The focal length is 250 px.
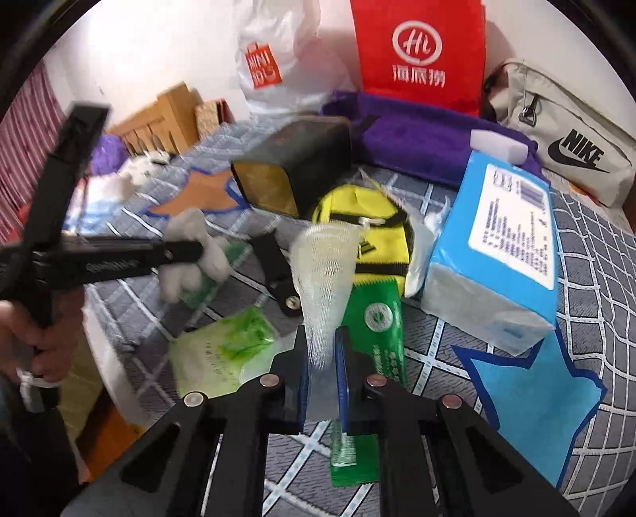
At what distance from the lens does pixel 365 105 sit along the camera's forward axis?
0.381 m

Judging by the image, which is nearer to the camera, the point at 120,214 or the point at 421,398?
the point at 421,398

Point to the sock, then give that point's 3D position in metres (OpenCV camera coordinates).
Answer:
(214, 259), at (-0.087, -0.009, 0.183)

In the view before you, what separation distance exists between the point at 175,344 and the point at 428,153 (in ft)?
0.946

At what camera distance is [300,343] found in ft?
0.339

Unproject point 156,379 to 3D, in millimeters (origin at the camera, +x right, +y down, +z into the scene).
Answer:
(-133, 87, 148)

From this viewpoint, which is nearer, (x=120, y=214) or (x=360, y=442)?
(x=360, y=442)

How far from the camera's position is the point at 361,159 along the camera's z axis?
0.886ft

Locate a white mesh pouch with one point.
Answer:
[326,274]

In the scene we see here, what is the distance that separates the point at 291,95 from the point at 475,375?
1.647 ft

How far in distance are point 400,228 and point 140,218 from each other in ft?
1.160

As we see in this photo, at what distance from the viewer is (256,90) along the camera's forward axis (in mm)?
390

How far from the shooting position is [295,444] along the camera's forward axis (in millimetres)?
121

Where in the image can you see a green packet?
(373, 321)

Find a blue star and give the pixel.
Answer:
(532, 401)

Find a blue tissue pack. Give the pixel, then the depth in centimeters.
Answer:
[501,246], 11.6 centimeters

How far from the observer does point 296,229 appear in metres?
0.225

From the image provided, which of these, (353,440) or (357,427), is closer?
(357,427)

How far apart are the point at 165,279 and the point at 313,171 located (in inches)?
6.33

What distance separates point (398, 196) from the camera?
9.21 inches

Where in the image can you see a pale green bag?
(222, 354)

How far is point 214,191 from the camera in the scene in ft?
0.954

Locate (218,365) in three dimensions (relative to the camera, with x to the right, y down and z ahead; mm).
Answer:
(-65, 59, 134)
